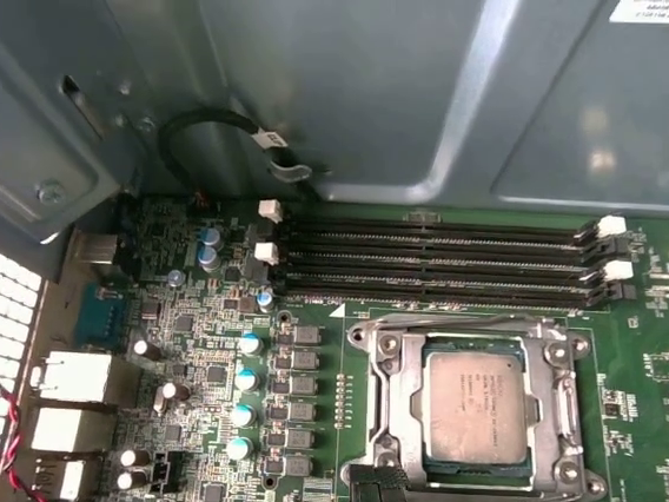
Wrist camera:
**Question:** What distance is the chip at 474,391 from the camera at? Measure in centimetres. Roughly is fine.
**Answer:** around 18 cm

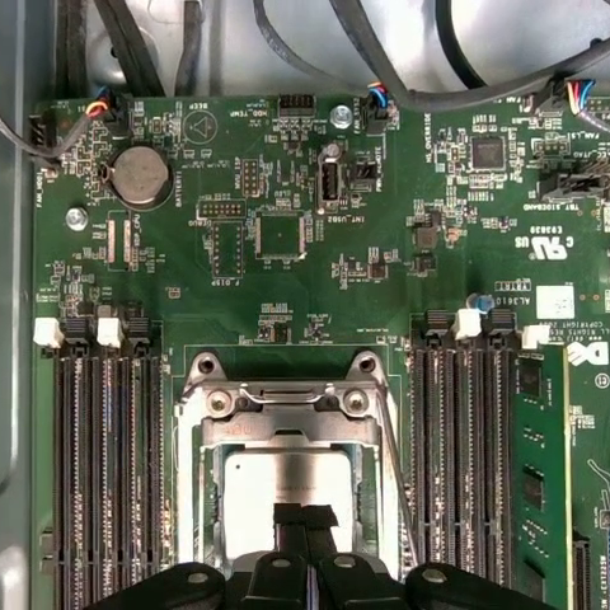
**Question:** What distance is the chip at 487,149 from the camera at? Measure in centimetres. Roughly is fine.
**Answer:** around 18 cm

